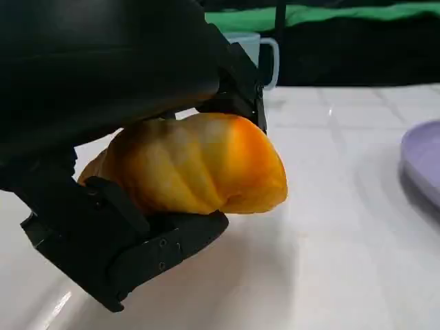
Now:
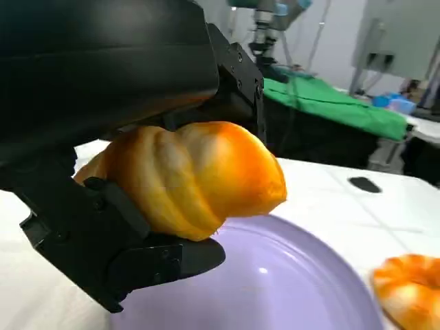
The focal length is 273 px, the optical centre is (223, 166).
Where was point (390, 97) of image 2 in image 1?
out of view
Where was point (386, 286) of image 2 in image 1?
out of view
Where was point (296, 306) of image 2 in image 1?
out of view
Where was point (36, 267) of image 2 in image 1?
[316, 181]
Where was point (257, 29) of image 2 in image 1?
out of view
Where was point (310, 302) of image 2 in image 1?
out of view
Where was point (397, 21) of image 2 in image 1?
out of view
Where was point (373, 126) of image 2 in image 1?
out of view
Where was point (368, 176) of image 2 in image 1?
out of view
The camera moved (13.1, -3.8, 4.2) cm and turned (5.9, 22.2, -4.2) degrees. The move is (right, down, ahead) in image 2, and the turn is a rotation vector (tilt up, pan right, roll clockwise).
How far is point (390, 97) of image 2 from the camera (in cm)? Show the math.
Same point in image 1: out of view, so can't triangulate
Depth by eye ≈ 107.7 cm
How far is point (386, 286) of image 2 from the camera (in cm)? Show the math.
Same point in image 1: out of view, so can't triangulate
Depth by eye ≈ 24.7 cm
